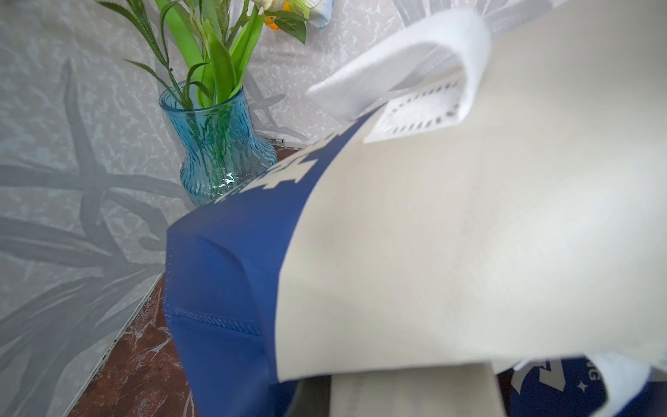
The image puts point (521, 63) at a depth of 4.5 centimetres.
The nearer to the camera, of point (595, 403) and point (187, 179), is point (595, 403).
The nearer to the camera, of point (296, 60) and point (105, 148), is point (105, 148).
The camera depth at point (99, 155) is 27.7 centimetres.
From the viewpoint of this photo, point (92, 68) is 25.9 centimetres away.
